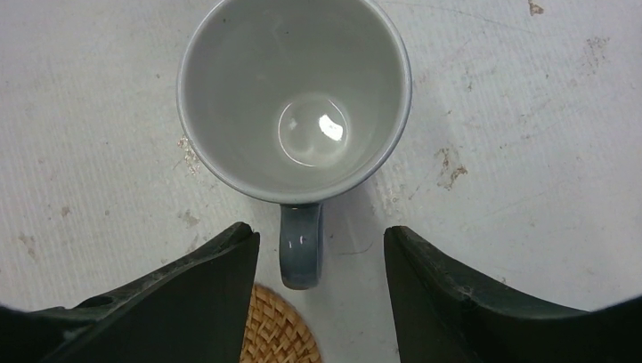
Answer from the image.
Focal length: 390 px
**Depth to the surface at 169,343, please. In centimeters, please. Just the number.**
6.8

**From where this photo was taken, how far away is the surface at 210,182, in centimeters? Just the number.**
20.2

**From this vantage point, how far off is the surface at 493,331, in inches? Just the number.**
2.2

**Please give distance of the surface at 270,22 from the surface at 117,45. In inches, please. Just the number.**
5.0

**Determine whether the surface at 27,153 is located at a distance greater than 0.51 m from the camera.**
nope

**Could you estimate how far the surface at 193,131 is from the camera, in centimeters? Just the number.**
11.4

